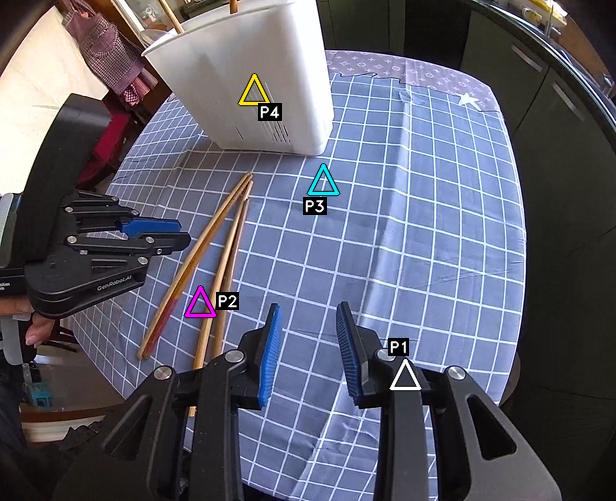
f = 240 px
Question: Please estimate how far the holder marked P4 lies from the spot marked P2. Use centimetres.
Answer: 19.0 cm

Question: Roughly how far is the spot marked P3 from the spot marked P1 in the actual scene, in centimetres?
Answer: 18.4 cm

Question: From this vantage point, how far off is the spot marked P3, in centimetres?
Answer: 21.4 cm

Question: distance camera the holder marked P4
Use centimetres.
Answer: 14.7 cm

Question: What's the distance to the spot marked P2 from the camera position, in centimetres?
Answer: 20.5 cm

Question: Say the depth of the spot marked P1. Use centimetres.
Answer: 6.7 cm

